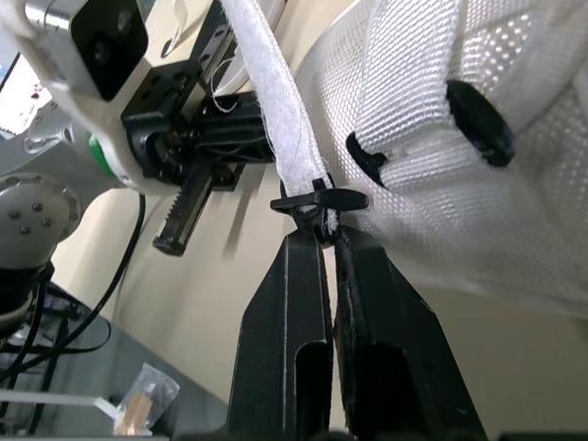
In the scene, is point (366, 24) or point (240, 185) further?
point (240, 185)

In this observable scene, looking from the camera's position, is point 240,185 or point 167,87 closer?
point 167,87

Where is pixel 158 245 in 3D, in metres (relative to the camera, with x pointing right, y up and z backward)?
(-0.060, -0.011, -0.174)

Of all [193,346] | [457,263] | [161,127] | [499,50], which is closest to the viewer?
[499,50]

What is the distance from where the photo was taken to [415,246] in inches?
3.61

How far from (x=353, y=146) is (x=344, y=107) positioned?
1.2cm

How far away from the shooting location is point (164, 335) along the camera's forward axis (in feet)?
0.832

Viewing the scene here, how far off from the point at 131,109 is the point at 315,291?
0.148 meters

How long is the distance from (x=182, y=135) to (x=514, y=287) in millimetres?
151

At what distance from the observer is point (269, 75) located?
10.2 centimetres

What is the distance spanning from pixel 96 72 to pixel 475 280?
0.516 ft

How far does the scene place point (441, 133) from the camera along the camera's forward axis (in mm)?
69

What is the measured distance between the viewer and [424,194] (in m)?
0.078

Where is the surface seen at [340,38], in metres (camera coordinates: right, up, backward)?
(0.012, 0.047, -0.099)

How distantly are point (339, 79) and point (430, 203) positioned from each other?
0.039 m

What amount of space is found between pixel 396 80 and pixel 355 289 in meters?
0.041

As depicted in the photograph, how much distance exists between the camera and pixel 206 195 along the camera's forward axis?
0.189 meters

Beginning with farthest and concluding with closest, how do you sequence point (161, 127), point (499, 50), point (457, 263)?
1. point (161, 127)
2. point (457, 263)
3. point (499, 50)

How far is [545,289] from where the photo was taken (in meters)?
0.084

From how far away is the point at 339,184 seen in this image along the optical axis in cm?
9.6

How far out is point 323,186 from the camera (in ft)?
0.311

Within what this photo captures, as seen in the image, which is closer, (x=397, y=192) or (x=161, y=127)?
(x=397, y=192)

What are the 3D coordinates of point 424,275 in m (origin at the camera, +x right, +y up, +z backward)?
(0.035, -0.015, -0.102)
